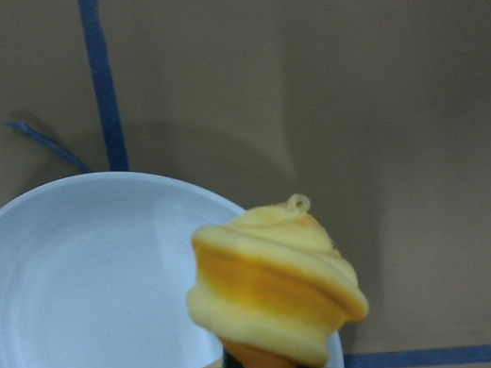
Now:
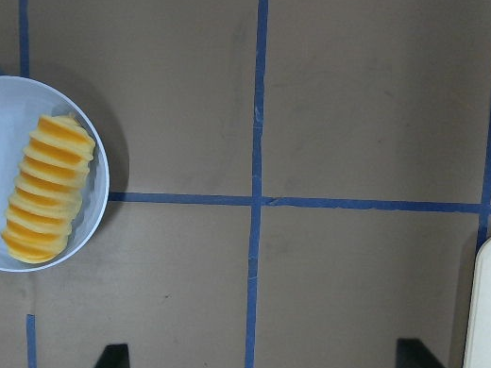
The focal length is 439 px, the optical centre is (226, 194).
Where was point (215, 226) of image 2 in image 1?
out of view
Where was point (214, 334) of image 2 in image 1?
out of view
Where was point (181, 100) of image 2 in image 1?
[457, 155]
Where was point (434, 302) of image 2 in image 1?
out of view
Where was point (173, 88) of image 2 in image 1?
[436, 132]
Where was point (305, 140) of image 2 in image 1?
out of view
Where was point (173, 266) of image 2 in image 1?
out of view
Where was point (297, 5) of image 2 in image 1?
out of view
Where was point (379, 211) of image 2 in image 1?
out of view
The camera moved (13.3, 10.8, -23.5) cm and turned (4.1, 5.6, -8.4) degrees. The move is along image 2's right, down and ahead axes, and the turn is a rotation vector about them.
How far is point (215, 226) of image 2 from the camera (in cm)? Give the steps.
In image 1: out of view, so can't triangulate
Depth ≈ 46.5 cm
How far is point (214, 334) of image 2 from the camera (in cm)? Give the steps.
In image 1: out of view, so can't triangulate
Depth ≈ 48.3 cm
